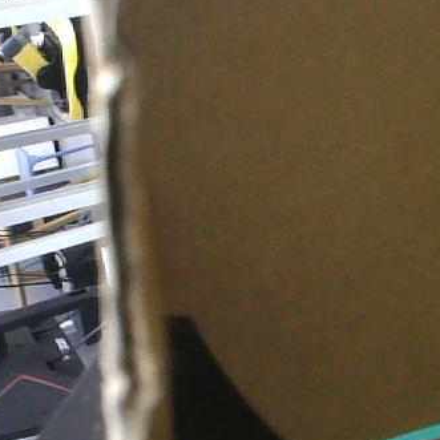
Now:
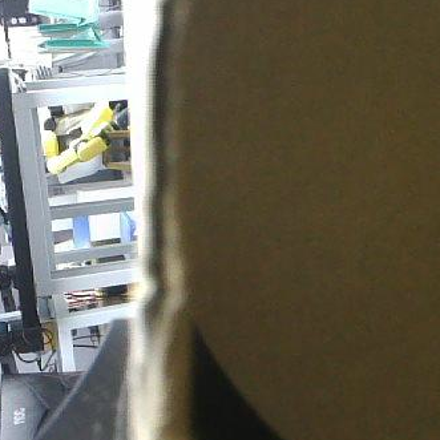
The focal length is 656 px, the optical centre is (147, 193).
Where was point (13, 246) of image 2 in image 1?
out of view
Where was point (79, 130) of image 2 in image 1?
out of view
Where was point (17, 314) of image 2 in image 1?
out of view
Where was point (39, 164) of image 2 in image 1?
out of view
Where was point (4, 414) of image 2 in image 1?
out of view
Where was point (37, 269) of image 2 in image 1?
out of view
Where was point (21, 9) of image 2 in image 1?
out of view
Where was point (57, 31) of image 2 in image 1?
out of view
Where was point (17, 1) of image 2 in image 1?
out of view
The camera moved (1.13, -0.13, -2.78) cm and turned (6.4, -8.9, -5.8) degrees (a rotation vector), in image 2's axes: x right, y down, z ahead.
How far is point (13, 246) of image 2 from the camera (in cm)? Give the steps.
Match in image 1: out of view, so can't triangulate
Depth by eye ≈ 182.7 cm
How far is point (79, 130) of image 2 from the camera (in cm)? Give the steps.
Match in image 1: out of view, so can't triangulate
Depth by eye ≈ 348.1 cm
